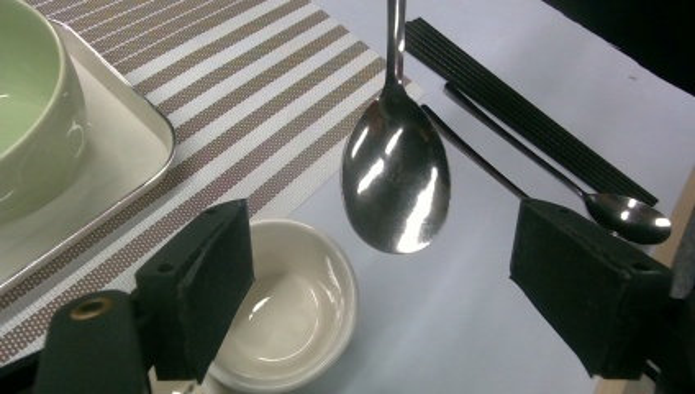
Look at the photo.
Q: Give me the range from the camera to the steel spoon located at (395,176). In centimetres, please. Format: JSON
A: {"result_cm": 10.9}
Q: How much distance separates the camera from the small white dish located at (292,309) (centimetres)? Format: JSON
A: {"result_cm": 18.9}
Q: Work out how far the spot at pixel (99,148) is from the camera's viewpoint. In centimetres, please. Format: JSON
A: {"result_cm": 21.0}
